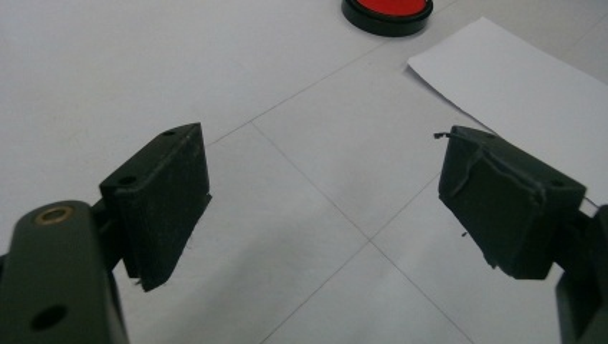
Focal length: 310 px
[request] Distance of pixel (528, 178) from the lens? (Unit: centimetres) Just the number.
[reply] 6.9
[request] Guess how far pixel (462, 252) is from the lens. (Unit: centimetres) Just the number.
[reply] 14.2
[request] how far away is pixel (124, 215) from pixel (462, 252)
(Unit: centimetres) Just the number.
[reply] 13.7
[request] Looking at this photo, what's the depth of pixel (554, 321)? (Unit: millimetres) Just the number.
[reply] 128
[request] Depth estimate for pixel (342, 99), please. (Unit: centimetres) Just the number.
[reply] 19.0
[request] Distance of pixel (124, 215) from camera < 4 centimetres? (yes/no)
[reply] no
